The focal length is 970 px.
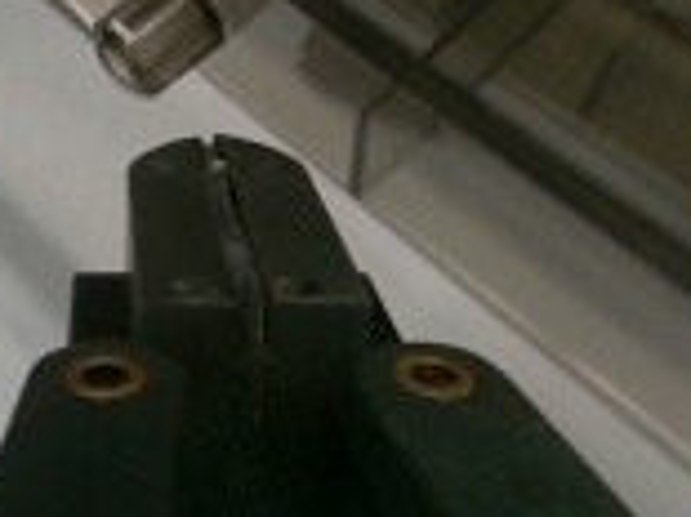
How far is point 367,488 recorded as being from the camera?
7.7cm

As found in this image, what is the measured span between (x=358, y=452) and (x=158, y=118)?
0.129 m

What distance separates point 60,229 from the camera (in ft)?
0.583

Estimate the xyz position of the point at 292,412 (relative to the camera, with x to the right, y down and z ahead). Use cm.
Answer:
(-0.5, 1.2, 8.0)

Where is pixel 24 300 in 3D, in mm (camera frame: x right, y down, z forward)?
(-58, 8, 171)

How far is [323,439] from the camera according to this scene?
82 millimetres

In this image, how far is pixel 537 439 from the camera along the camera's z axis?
71 mm

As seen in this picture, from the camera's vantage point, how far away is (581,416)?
0.172m

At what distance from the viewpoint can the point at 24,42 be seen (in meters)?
0.194

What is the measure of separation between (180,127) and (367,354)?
0.397 feet

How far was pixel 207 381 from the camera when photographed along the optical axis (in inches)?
3.09

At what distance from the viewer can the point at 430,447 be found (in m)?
0.068

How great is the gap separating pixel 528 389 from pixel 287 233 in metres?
0.095

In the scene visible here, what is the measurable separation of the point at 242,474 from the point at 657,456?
0.103m

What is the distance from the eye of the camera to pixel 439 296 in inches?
7.01

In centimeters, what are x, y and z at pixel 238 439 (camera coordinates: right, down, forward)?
(-0.9, 1.5, 8.0)

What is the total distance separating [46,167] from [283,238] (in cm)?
11.1
